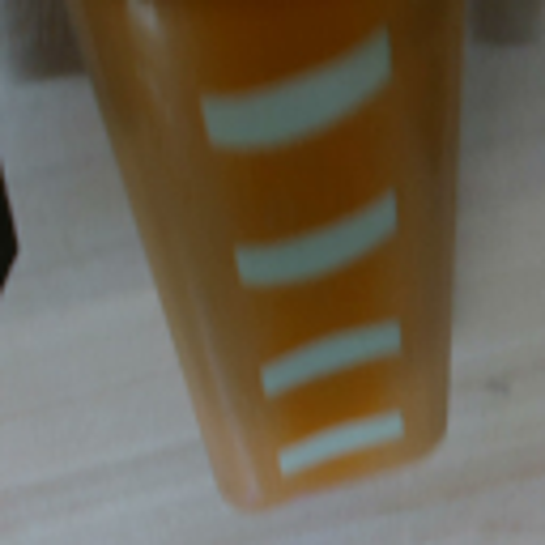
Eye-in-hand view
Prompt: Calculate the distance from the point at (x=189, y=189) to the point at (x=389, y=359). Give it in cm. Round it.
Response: 4 cm.

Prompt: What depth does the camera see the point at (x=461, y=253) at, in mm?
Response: 106 mm.

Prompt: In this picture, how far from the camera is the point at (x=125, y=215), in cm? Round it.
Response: 9 cm.

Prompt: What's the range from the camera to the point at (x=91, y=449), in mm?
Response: 123 mm.

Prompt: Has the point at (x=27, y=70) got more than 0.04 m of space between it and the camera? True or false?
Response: True.

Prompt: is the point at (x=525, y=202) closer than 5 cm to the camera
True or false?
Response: False.

